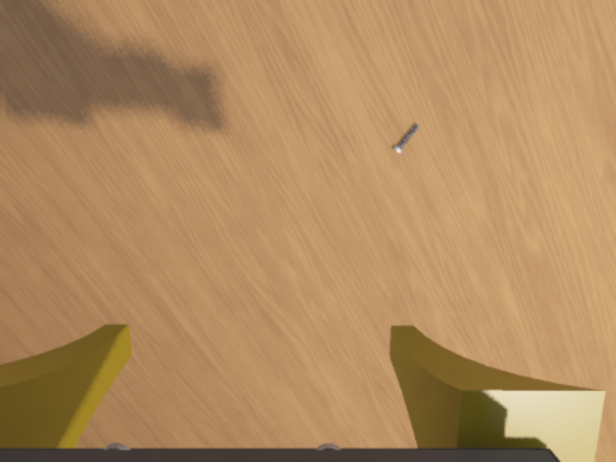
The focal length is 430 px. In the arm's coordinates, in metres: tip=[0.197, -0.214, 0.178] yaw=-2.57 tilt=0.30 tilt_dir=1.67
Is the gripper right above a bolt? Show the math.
Bolt: at (406, 140)
Where the gripper would land: (330, 138)
Gap right in the image ≈ 0.062 m
Gap up in the image ≈ 0.003 m
Image right, in the arm's axes = (cos(yaw), sin(yaw)) = (cos(-2.57), sin(-2.57)) = (-0.841, -0.541)
Image up, in the arm's axes = (-sin(yaw), cos(yaw)) = (0.541, -0.841)
Move = gap right · image right + gap up · image up = 0.062 · (-0.841, -0.541) + 0.003 · (0.541, -0.841) = (-0.051, -0.036) m
New position = tip + move = (0.197, -0.214) + (-0.051, -0.036) = (0.146, -0.250) m
Distance to move = √((-0.051)² + (-0.036)²) = 0.062 m
Lined up (within 0.02 m)? 0.062 ≥ 0.02, so no
